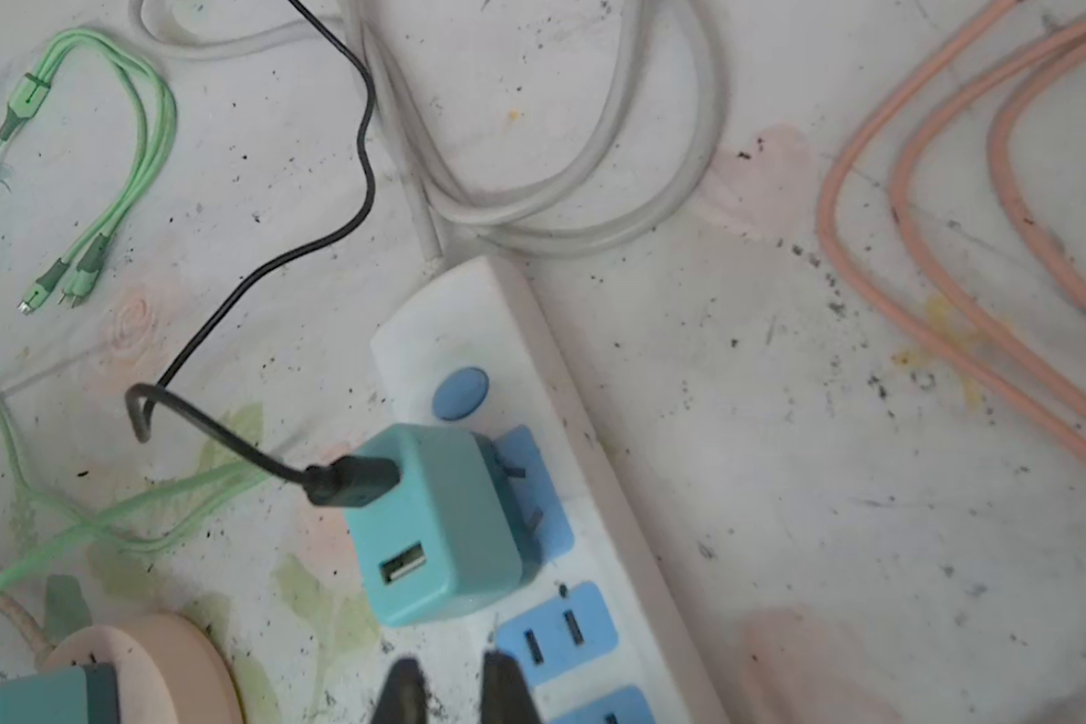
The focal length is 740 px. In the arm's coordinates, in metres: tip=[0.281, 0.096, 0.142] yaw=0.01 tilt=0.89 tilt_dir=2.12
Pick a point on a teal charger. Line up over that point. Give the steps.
Teal charger: at (444, 546)
Going straight down, the gripper lands at: (703, 580)
Error right in the image: about -0.039 m
Error up in the image: about 0.011 m
Image right, in the arm's axes = (cos(yaw), sin(yaw)) = (cos(0.01), sin(0.01)) = (1.000, 0.010)
Image up, in the arm's axes = (-sin(yaw), cos(yaw)) = (-0.010, 1.000)
Move = error right * image right + error up * image up = -0.039 * (1.000, 0.010) + 0.011 * (-0.010, 1.000) = (-0.039, 0.011) m
Target = tip + move = (0.281, 0.096) + (-0.039, 0.011) = (0.242, 0.107) m
Length of the move = sqrt((-0.039)^2 + 0.011^2) = 0.041 m
Lined up to begin with (within 0.02 m)? 0.041 >= 0.02, so no
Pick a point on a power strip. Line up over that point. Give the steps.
Power strip: at (626, 534)
Going straight down, the gripper lands at: (703, 580)
Error right in the image: about -0.015 m
Error up in the image: about 0.012 m
Image right, in the arm's axes = (cos(yaw), sin(yaw)) = (cos(0.01), sin(0.01)) = (1.000, 0.010)
Image up, in the arm's axes = (-sin(yaw), cos(yaw)) = (-0.010, 1.000)
Move = error right * image right + error up * image up = -0.015 * (1.000, 0.010) + 0.012 * (-0.010, 1.000) = (-0.015, 0.012) m
Target = tip + move = (0.281, 0.096) + (-0.015, 0.012) = (0.266, 0.108) m
Length of the move = sqrt((-0.015)^2 + 0.012^2) = 0.019 m
Lined up to begin with (within 0.02 m)? 0.019 < 0.02, so yes
